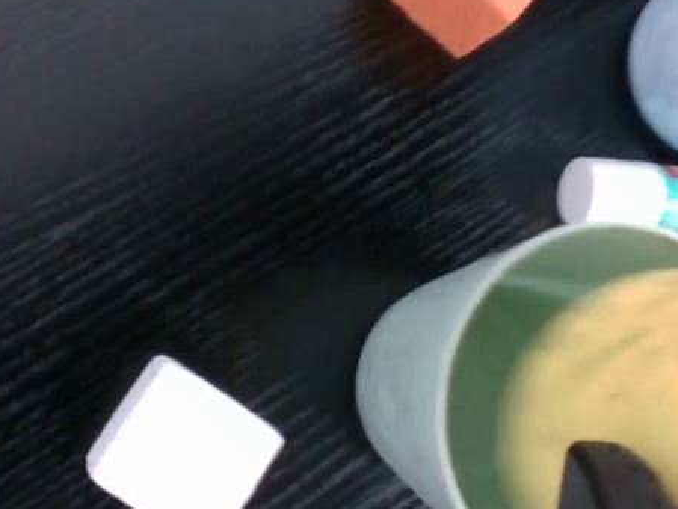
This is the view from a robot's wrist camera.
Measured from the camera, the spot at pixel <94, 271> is 10.2 inches away.
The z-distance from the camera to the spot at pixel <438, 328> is 7.4 inches.
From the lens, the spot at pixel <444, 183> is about 11.5 inches away.
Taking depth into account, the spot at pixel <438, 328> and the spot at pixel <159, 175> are 4.5 inches apart.
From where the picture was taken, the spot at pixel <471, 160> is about 11.6 inches away.
